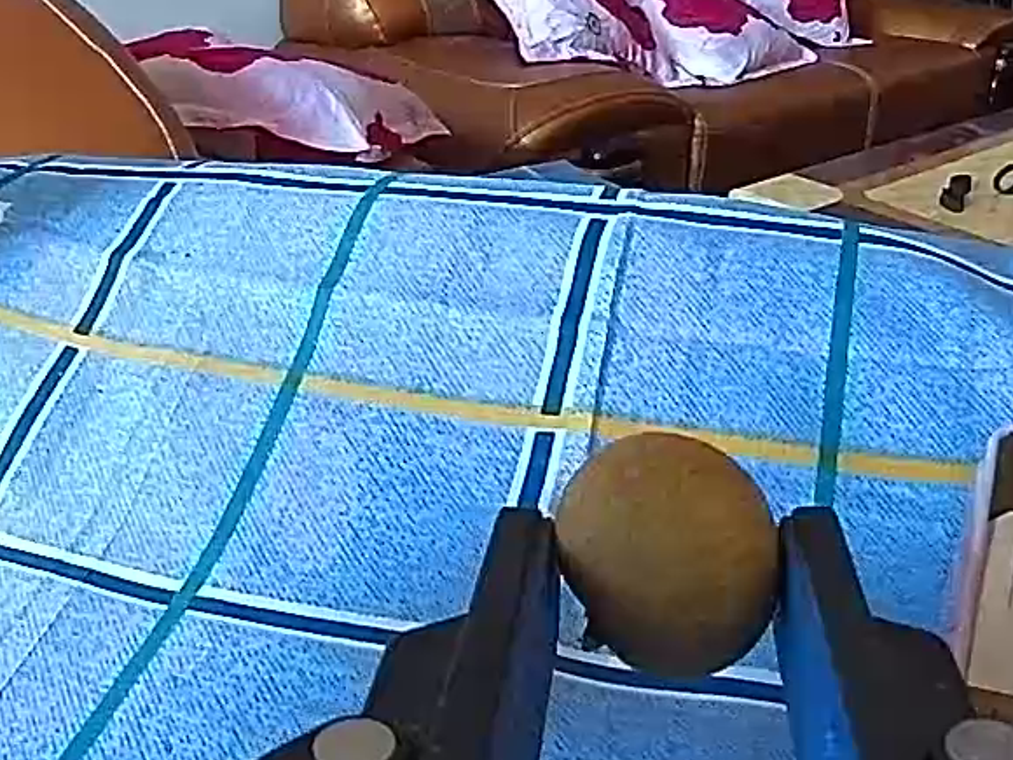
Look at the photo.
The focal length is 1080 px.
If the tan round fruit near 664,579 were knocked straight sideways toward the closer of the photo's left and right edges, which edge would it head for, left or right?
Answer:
right
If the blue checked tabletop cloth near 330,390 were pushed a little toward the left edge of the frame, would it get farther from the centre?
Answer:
yes
